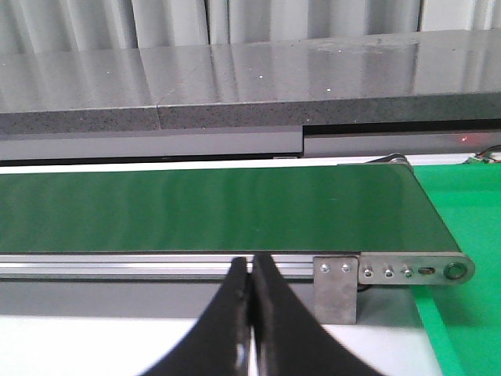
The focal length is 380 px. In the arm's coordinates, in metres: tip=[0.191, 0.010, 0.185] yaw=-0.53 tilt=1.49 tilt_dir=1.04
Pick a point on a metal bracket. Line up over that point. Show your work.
Metal bracket: at (337, 286)
Where the gripper would land: below the picture
Offset right in the picture ≈ 0.059 m
Offset up in the picture ≈ 0.148 m
Picture right, in the arm's axes = (cos(yaw), sin(yaw)) = (cos(-0.53), sin(-0.53)) = (0.863, -0.506)
Picture up, in the arm's axes = (-sin(yaw), cos(yaw)) = (0.506, 0.863)
Move = offset right × picture right + offset up × picture up = 0.059 × (0.863, -0.506) + 0.148 × (0.506, 0.863) = (0.126, 0.098) m
Goal = tip + move = (0.191, 0.010) + (0.126, 0.098) = (0.317, 0.108) m
Distance to move = √(0.126² + 0.098²) = 0.160 m
Lined up before moving (within 0.02 m)? 0.160 ≥ 0.02, so no
